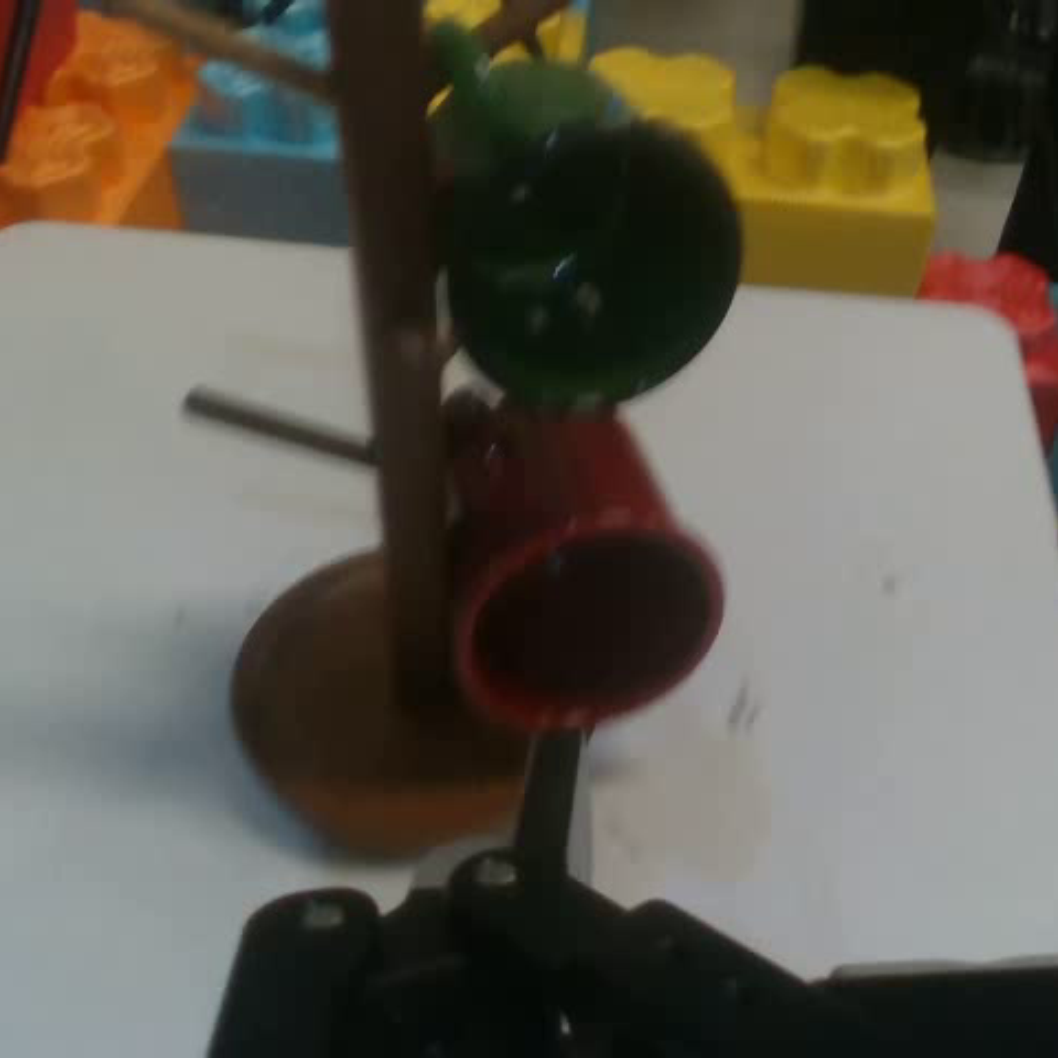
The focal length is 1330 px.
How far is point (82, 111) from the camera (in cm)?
97.1
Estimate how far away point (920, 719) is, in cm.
55.9
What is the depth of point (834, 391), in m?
0.706
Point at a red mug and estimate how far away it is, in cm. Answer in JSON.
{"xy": [589, 600], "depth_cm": 52.7}
